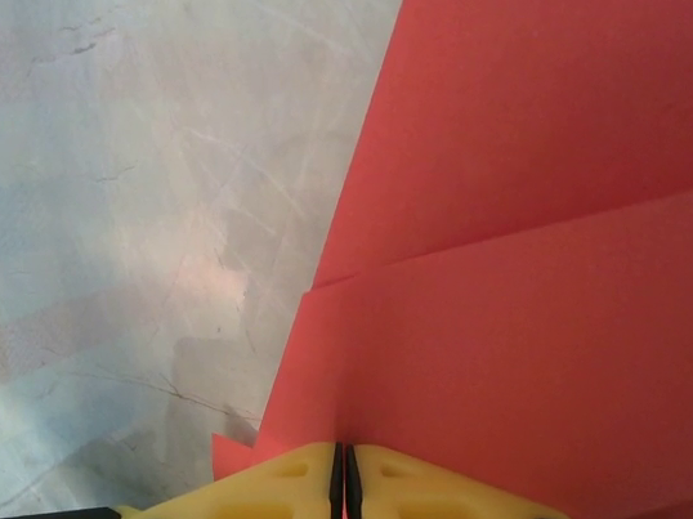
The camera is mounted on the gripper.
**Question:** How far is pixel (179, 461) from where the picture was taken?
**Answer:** 13.2 centimetres

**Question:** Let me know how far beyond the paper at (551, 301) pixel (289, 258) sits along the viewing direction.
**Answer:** 2.5 centimetres

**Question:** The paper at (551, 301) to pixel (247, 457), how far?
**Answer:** 7.8 centimetres

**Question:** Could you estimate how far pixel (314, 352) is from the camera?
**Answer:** 9.0 centimetres

